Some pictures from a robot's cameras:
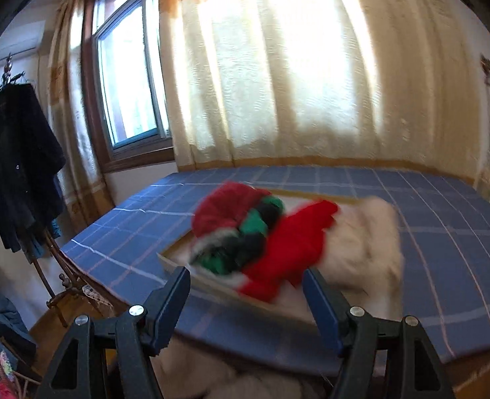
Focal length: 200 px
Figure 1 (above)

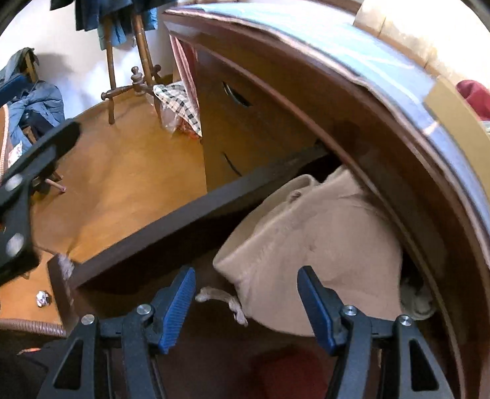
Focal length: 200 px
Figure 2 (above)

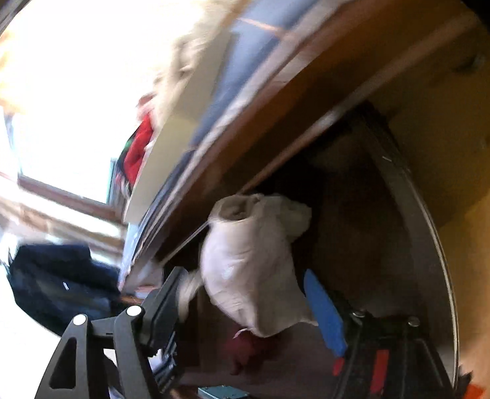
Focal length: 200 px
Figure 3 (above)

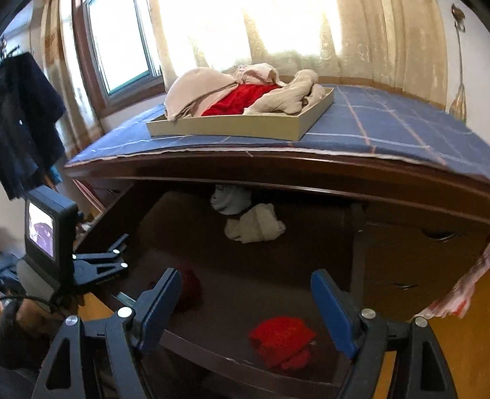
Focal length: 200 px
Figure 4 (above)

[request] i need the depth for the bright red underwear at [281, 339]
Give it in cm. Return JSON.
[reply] {"answer_cm": 17.7}
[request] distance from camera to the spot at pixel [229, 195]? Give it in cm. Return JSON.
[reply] {"answer_cm": 36.8}
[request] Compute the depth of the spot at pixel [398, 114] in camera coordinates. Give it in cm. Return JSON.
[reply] {"answer_cm": 29.6}
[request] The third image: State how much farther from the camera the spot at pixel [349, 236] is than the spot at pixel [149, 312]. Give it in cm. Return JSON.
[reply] {"answer_cm": 10.4}
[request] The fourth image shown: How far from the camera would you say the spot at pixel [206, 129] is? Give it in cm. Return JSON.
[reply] {"answer_cm": 29.2}
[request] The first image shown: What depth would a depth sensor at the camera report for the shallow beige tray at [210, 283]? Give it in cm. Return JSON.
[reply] {"answer_cm": 21.1}
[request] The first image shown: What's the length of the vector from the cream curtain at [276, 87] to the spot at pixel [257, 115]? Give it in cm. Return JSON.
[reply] {"answer_cm": 11.2}
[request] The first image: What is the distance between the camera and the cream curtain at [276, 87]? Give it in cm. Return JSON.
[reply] {"answer_cm": 53.8}
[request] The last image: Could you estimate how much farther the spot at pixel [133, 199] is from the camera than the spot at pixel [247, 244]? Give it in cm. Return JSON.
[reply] {"answer_cm": 6.4}
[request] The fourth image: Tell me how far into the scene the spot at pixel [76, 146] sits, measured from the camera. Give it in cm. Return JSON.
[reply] {"answer_cm": 113.9}
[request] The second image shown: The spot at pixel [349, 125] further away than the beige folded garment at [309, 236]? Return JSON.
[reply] {"answer": false}
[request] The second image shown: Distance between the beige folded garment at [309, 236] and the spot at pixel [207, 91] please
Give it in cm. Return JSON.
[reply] {"answer_cm": 30.9}
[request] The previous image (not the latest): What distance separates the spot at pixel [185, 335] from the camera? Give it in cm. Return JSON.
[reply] {"answer_cm": 31.8}
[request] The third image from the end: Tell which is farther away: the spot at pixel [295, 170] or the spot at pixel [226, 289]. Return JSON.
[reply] {"answer": "spot at pixel [226, 289]"}
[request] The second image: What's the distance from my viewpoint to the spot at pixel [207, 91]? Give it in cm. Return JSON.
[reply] {"answer_cm": 32.0}
